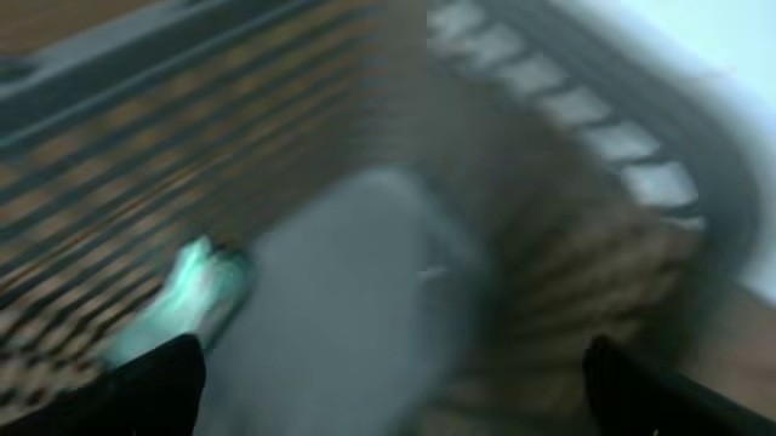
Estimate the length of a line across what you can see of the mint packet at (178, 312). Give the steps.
Real span ≈ 6.4 cm
Edge pixels: (156, 294), (213, 339)
Span in the image = √((213 − 156)² + (339 − 294)²) = 73 px
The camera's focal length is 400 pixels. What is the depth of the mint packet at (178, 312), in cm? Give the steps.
Depth = focal length × real span / span in the image = 400 × 6.4 / 73 = 35.1 cm
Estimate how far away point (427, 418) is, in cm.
33.5
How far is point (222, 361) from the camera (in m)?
0.371
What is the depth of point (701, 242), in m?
0.201
